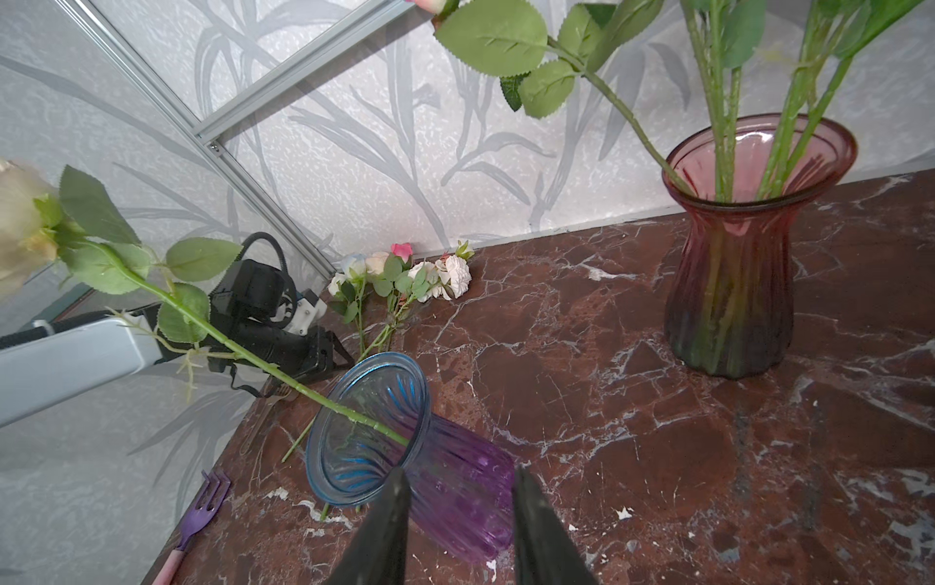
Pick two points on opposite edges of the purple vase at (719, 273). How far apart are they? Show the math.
Actual size ≈ 22.3 cm
Edges: (687, 365), (777, 114)
Apparent size = √((777 − 687)² + (365 − 114)²) = 267 px
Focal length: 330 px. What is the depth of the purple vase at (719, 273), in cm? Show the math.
Distance from the camera = focal length × actual size / apparent size = 330 × 22.3 / 267 = 27.6 cm
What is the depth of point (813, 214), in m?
0.41
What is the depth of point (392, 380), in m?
0.26
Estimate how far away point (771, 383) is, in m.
0.32
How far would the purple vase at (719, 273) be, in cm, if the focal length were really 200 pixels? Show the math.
Distance from the camera = focal length × actual size / apparent size = 200 × 22.3 / 267 = 16.7 cm
